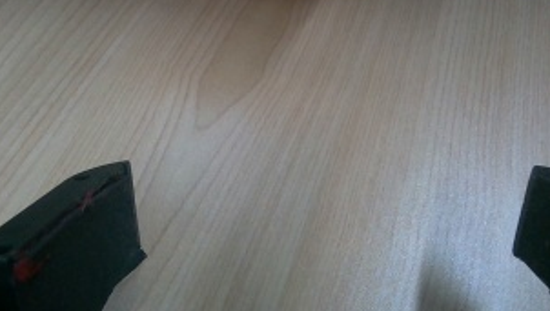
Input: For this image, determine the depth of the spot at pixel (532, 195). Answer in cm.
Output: 8.0
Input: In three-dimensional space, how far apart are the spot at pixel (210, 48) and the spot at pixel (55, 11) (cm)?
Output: 7.8
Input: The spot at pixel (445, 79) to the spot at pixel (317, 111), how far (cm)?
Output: 5.2
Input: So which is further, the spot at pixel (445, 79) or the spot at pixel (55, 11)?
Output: spot at pixel (55, 11)
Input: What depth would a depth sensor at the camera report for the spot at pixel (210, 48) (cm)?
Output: 16.6
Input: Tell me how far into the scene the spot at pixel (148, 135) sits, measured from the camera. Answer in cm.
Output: 14.5
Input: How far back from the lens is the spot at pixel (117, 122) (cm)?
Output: 14.8
